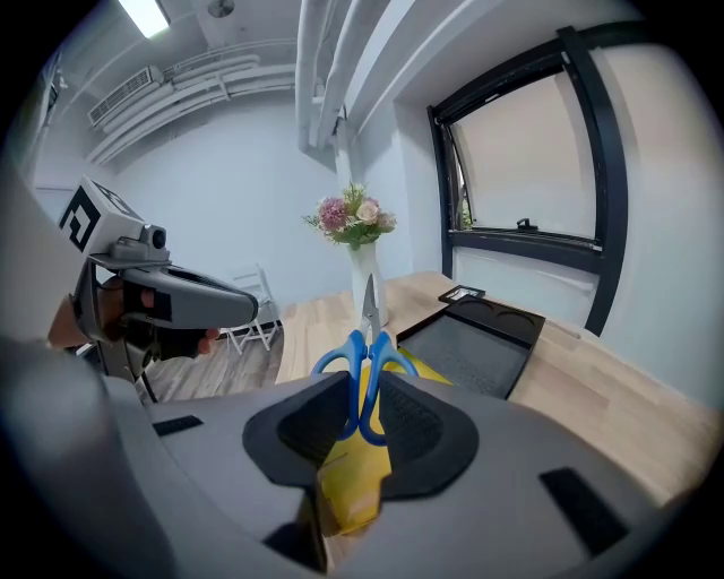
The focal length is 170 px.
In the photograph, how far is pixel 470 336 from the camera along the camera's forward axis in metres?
0.28

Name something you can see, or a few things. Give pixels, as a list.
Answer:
- scissors [364, 379]

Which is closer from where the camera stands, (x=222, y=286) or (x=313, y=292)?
(x=222, y=286)

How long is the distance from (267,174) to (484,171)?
6.413ft

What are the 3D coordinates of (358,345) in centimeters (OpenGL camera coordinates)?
(-0.4, -4.2, -12.2)

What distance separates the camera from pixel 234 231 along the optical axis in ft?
5.04

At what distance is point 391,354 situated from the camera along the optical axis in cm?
12.0

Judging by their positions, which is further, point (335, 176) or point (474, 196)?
point (335, 176)

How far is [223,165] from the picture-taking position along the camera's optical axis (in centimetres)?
128.0

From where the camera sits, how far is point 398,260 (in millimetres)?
1184

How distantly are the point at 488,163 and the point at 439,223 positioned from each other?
1.572ft

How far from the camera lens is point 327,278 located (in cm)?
200.0

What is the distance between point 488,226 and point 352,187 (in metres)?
1.03

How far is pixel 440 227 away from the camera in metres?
1.03

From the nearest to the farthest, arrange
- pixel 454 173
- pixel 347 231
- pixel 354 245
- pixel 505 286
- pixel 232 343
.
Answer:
pixel 347 231, pixel 354 245, pixel 505 286, pixel 454 173, pixel 232 343

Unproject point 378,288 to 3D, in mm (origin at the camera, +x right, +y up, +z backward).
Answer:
(38, -1, -447)

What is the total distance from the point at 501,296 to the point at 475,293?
458 millimetres

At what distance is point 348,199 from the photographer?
316 mm
